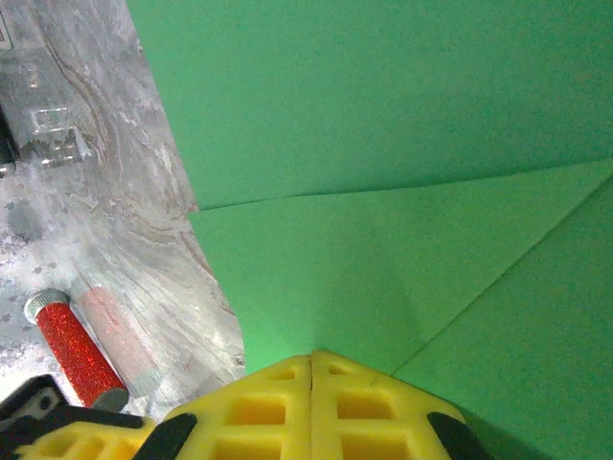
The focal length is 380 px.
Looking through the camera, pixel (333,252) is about 2.9in away.
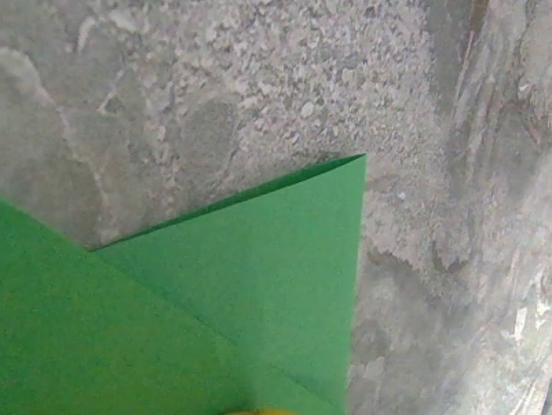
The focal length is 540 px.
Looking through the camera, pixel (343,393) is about 4.7in away.
